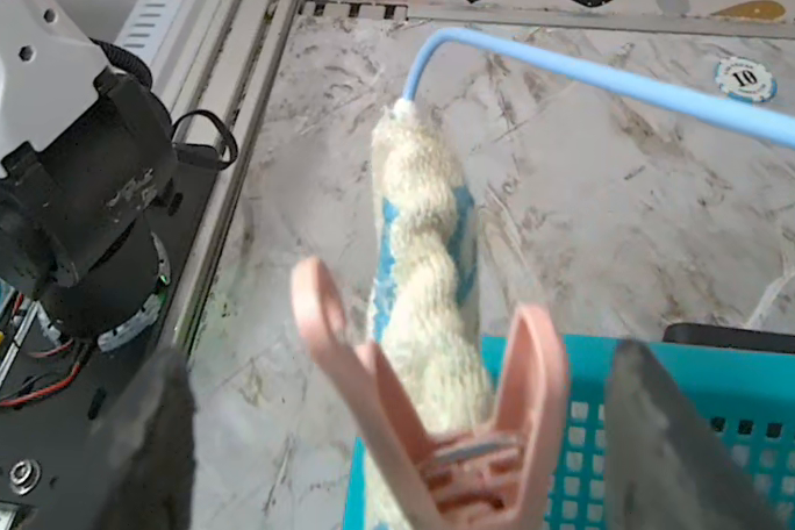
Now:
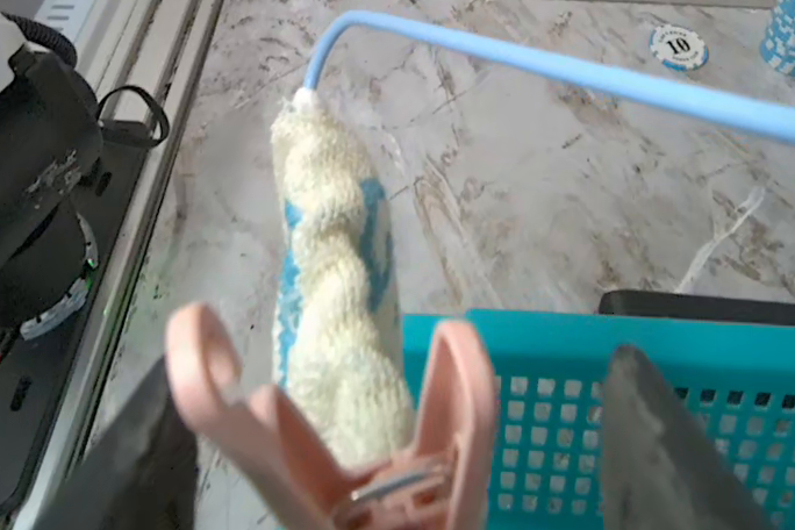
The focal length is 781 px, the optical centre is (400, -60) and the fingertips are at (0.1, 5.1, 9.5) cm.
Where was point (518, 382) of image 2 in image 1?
[580, 408]
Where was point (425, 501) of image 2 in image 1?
[500, 470]
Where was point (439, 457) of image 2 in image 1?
[514, 431]
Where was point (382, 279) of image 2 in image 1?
[468, 278]
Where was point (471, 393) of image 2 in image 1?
[545, 374]
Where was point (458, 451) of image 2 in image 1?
[531, 426]
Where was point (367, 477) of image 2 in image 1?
[451, 441]
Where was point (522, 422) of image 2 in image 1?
[583, 449]
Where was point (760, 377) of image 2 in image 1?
out of view
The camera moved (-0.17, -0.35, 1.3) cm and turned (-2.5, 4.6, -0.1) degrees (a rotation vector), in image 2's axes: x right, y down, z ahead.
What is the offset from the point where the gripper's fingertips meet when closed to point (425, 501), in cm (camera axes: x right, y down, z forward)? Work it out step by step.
Match in image 1: (500, 470)
Lens distortion: small
Corrected for the turn = (500, 470) rotated by (2.5, -4.6, 0.1) degrees = (434, 418)
Disparity in y = 418 - 501 = -83 px
Pixels from centre = 418 - (-60) = 478 px
Depth = (focal length × move down - pixels from centre × move ahead) / disparity = (781 × (-0.35) - 478 × 1.3) / (-83) = (-273.35 - 621.4) / (-83) = -894.75 / (-83) = 10.8 cm
Right of the camera ≈ 0.4 cm
Down from the camera ≈ 7.2 cm
From the fingertips = (right, down, depth) - fingertips = (0.4, 7.2, 10.8) - (0.1, 5.1, 9.5) = (0.3, 2.1, 1.3) cm
Would closing now pinch that exact spot? no
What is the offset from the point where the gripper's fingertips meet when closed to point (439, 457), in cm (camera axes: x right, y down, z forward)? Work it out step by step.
Match in image 1: (514, 431)
Lens distortion: small
Corrected for the turn = (514, 431) rotated by (2.5, -4.6, 0.1) degrees = (448, 381)
Disparity in y = 381 - 457 = -76 px
Pixels from centre = 381 - (-60) = 441 px
Depth = (focal length × move down - pixels from centre × move ahead) / disparity = (781 × (-0.35) - 441 × 1.3) / (-76) = (-273.35 - 573.3) / (-76) = -846.65 / (-76) = 11.1 cm
Right of the camera ≈ 0.6 cm
Down from the camera ≈ 6.9 cm
From the fingertips = (right, down, depth) - fingertips = (0.6, 6.9, 11.1) - (0.1, 5.1, 9.5) = (0.5, 1.8, 1.6) cm
Would closing now pinch that exact spot? no
